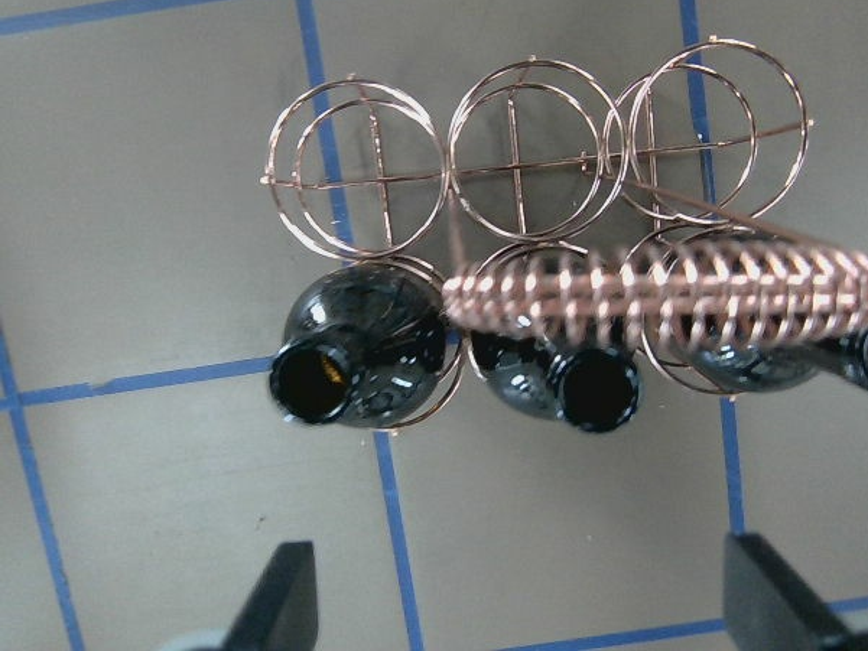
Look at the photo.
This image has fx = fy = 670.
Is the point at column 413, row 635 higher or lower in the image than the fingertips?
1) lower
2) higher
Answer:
1
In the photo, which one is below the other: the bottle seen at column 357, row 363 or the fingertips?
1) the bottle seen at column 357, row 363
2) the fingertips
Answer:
2
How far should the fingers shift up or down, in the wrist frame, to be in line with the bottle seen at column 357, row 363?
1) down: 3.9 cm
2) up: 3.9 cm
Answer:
2
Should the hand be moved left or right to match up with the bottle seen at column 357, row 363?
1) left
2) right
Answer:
1
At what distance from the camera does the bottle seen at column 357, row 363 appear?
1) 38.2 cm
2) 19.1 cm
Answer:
2
